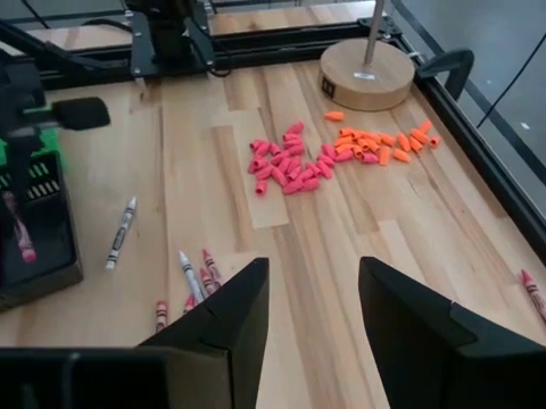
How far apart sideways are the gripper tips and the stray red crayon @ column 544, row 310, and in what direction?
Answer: 24.4 cm right or so.
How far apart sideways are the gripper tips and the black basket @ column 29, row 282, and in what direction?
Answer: 23.4 cm left or so.
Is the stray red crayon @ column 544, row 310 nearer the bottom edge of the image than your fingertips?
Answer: Yes.
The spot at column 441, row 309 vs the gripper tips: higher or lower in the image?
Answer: The spot at column 441, row 309 is lower in the image.
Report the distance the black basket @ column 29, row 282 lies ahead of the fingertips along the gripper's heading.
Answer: Approx. 18.3 cm.
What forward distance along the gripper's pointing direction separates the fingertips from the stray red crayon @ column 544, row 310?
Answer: Close to 20.2 cm.
